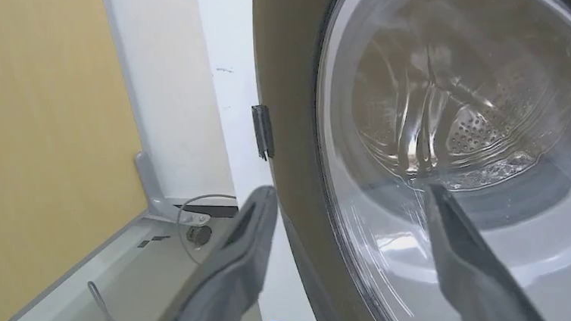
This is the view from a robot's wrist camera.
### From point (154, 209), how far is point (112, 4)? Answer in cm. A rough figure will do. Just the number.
56

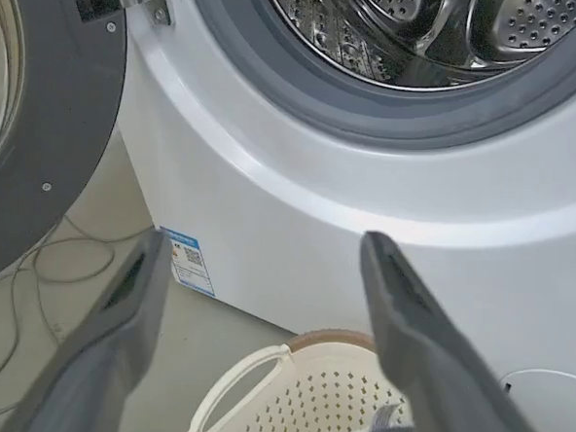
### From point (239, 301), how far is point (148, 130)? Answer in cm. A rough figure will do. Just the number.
25

